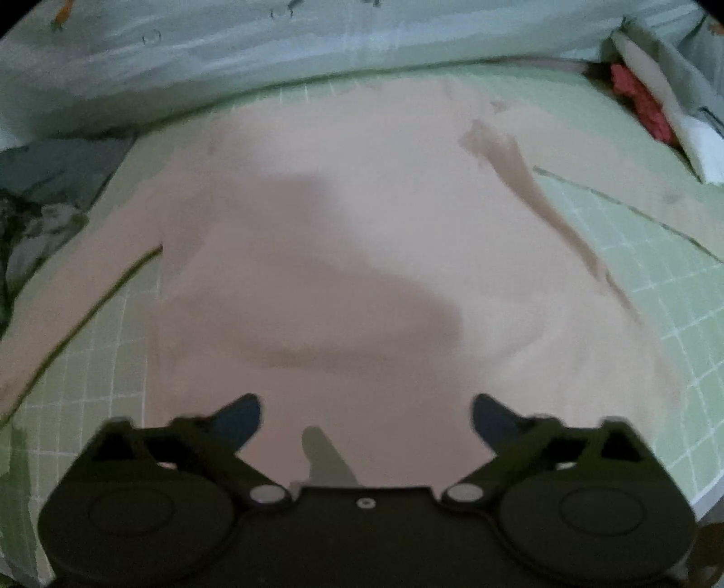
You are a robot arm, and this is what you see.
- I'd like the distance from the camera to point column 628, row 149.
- 0.353 m from the camera.
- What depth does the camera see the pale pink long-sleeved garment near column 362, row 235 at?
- Approximately 0.278 m.
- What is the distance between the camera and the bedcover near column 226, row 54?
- It's 0.335 m away.
